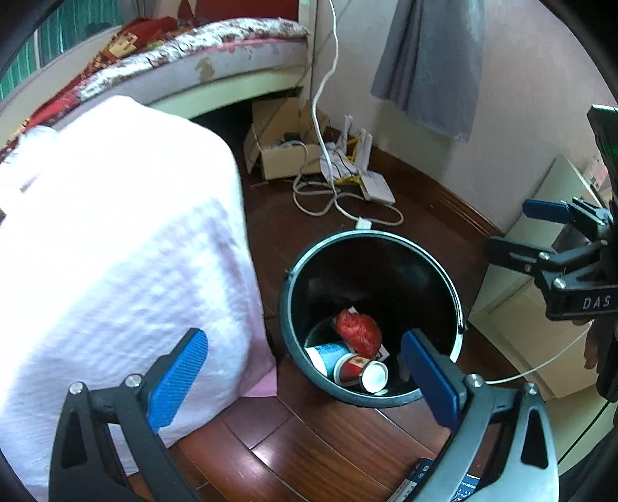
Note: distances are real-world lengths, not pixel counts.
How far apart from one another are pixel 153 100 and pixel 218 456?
847mm

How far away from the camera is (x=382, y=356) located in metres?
0.409

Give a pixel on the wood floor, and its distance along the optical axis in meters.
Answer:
(309, 444), 0.359 meters

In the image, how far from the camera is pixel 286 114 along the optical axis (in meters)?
0.807

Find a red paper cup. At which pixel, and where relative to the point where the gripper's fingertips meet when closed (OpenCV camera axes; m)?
[361,373], offset (0.092, 0.138, 0.206)

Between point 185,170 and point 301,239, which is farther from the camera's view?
point 301,239

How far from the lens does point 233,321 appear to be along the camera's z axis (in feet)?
0.640

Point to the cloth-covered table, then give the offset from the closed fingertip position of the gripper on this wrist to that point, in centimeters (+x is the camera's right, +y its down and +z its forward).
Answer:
(116, 239), offset (-8.2, -4.5, -5.1)

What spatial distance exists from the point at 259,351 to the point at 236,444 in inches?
9.78

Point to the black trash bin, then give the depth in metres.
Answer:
(455,297), 0.273 metres

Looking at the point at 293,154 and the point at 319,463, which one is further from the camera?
the point at 293,154

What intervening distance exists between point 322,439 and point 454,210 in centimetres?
79.8

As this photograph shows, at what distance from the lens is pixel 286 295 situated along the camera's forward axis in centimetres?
27.3

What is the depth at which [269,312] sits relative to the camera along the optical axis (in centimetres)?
51.6

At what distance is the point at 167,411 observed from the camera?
67 millimetres

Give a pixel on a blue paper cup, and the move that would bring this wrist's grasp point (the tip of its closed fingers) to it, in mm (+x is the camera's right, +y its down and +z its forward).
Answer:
(328, 355), offset (47, 133, 277)

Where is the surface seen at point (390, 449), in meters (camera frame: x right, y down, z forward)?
(0.178, 0.377, 0.346)

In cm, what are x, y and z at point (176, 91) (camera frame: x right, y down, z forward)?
(-34.6, -47.1, 45.0)

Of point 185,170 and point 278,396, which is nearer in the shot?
point 185,170

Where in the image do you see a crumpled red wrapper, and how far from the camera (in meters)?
(357, 328), 0.412 meters

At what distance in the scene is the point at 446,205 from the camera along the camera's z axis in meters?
0.710

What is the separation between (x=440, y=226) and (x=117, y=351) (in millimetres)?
842

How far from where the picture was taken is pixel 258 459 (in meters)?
0.335
